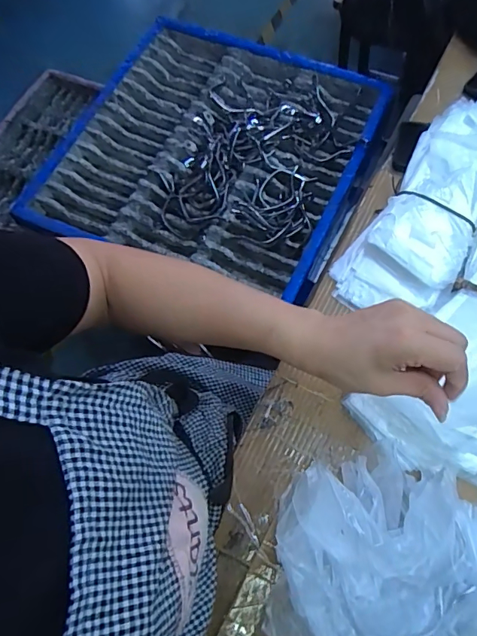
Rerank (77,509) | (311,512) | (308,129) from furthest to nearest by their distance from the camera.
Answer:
(308,129)
(311,512)
(77,509)

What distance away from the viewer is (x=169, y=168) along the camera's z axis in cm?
92.4

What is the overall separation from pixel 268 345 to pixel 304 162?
0.61 meters

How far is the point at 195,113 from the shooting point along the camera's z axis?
3.092ft

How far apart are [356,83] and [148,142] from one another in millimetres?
440

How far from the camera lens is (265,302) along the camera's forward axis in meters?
0.38

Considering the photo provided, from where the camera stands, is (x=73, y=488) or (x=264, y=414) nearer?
(x=73, y=488)

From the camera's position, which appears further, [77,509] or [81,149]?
[81,149]

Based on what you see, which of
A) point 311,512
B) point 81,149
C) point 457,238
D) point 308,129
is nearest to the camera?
point 311,512

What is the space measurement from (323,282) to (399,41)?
2.416ft

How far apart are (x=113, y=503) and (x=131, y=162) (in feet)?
2.74

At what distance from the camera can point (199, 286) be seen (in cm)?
38.8

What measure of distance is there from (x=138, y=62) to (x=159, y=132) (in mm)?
175

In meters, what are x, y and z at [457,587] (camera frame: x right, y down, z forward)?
(0.186, 0.225, 0.344)

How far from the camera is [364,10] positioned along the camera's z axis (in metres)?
0.99

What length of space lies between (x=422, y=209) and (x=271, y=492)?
0.36m

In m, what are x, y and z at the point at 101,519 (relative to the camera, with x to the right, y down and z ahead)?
(-0.069, 0.109, 0.256)

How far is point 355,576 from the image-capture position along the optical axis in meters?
0.34

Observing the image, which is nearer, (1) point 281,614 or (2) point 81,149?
(1) point 281,614

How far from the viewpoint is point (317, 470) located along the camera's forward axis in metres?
0.36

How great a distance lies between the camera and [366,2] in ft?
3.22

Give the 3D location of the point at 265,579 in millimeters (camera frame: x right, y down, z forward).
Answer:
(32, 251, 426)

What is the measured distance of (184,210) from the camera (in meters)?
0.89
